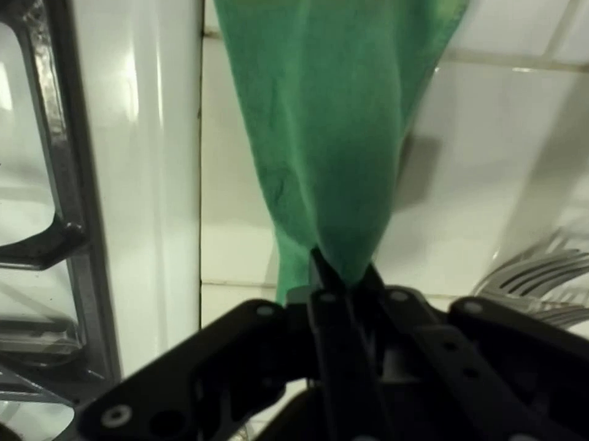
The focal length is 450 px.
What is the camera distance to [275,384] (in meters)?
0.123

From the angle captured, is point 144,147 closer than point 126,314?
Yes

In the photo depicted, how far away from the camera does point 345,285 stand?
14.3 cm

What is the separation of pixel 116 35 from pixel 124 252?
0.333 ft

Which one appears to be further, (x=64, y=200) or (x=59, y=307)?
(x=59, y=307)

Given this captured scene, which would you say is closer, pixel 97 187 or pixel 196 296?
pixel 97 187

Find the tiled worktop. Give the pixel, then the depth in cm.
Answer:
[478,135], 18.0 cm

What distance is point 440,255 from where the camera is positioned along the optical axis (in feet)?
0.701

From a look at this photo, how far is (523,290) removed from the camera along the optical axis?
222 mm

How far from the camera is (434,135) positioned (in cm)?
17.9

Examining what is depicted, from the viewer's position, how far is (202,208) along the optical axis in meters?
0.199

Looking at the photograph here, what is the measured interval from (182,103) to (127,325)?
133 millimetres

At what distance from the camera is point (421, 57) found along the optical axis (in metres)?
0.151

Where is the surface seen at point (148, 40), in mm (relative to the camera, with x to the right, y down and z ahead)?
(-52, -64, 158)

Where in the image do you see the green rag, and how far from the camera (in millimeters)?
(336, 123), 140 millimeters

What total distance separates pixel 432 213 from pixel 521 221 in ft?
0.130

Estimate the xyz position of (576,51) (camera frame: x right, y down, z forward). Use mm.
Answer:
(97, -58, 164)

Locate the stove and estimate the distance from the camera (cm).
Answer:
(131, 202), 19.7 cm

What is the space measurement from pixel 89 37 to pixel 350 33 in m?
0.094

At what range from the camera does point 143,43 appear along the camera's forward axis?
15.9cm
